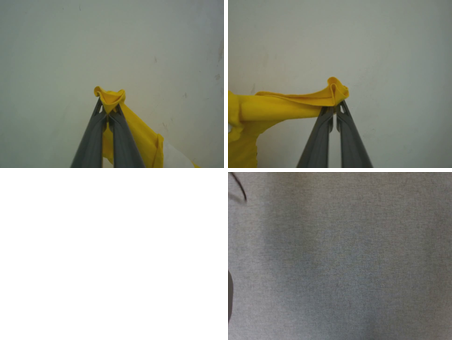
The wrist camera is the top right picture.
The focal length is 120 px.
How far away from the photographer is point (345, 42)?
0.777 ft

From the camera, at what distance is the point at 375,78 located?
27.2 cm

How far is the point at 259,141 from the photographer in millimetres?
277

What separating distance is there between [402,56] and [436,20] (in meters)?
0.14

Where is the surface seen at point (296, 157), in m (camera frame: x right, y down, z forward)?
(-0.122, 0.205, 0.312)

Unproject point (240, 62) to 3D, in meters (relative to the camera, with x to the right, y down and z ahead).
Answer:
(-0.190, -0.041, 0.207)

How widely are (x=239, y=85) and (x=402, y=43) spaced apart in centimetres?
36.2

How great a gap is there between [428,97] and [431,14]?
0.21 meters

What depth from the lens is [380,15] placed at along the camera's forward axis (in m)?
0.27

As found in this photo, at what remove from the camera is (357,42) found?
24.4 centimetres

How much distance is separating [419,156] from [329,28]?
506 mm

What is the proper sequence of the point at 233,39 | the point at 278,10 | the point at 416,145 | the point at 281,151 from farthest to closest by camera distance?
the point at 416,145 → the point at 281,151 → the point at 278,10 → the point at 233,39

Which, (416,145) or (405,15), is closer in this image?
(405,15)

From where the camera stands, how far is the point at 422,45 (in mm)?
275

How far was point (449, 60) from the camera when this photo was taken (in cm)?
30.8

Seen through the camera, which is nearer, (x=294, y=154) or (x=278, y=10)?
(x=278, y=10)

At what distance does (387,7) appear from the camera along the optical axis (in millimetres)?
273

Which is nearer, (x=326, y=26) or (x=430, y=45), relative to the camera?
(x=326, y=26)

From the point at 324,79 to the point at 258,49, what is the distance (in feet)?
0.44

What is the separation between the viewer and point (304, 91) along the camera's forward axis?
0.806ft

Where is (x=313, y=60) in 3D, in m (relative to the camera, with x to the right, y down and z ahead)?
(-0.054, -0.048, 0.228)

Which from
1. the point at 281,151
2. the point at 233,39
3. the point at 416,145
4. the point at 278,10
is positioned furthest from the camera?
the point at 416,145

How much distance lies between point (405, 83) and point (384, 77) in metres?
0.06
